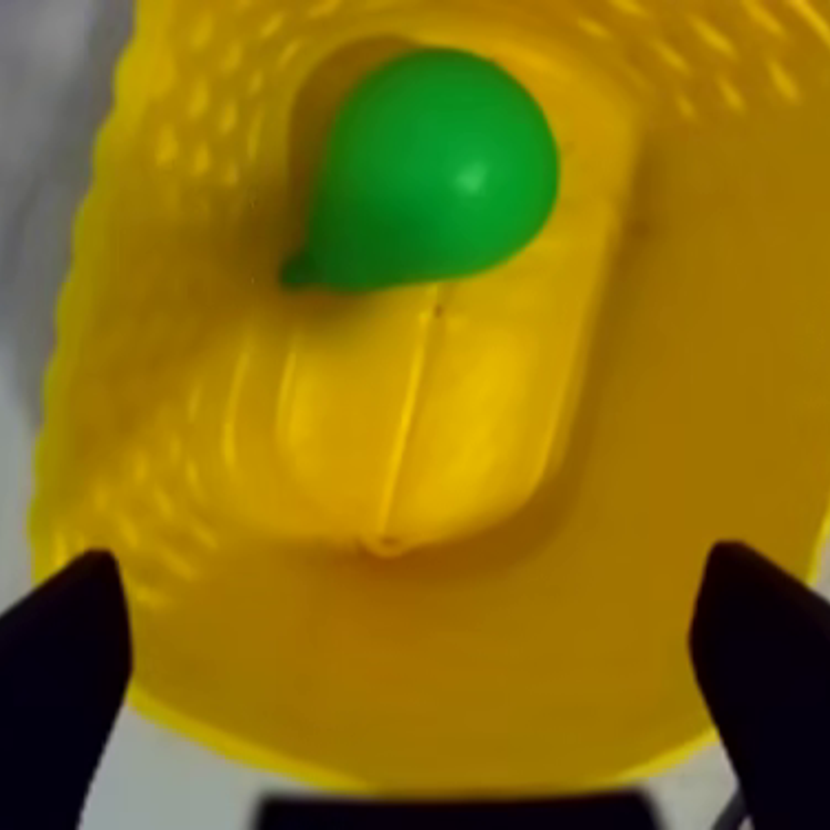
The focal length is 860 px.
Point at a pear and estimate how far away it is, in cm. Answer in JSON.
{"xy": [433, 173], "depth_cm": 21.0}
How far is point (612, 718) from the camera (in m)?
0.216
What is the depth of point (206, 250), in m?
0.240
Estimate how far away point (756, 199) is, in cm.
22.9
